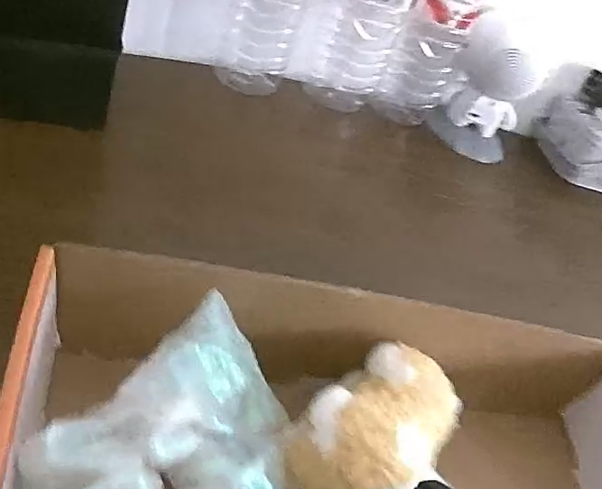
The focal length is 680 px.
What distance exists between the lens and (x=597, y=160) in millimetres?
644

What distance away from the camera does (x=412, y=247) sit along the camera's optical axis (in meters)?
0.48

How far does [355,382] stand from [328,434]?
61 millimetres

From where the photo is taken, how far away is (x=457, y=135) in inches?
24.49

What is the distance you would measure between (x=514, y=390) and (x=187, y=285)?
20.4cm

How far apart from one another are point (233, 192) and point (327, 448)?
234 mm

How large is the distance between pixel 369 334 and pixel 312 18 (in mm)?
319

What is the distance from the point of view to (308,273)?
42.6 centimetres

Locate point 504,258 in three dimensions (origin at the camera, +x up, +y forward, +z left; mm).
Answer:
(-8, 518, -161)

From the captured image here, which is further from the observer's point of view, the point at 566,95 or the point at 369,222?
the point at 566,95

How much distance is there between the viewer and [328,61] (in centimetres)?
57.7

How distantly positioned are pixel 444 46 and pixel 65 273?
1.329 feet

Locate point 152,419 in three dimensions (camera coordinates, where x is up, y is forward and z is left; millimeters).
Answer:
(-64, 237, 54)

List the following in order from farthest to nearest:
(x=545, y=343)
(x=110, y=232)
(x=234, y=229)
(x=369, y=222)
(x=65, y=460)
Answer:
(x=369, y=222) → (x=234, y=229) → (x=110, y=232) → (x=545, y=343) → (x=65, y=460)

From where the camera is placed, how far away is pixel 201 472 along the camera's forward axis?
256 mm

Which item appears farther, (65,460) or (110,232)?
(110,232)

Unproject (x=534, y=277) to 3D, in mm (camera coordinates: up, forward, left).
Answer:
(-22, 514, -186)

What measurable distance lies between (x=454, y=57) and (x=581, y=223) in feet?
0.64

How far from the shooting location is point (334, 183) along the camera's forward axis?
51.0 centimetres

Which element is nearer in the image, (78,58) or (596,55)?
(78,58)

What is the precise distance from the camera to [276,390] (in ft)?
1.12

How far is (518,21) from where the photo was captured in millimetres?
573

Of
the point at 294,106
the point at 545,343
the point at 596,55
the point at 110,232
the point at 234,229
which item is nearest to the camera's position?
the point at 545,343
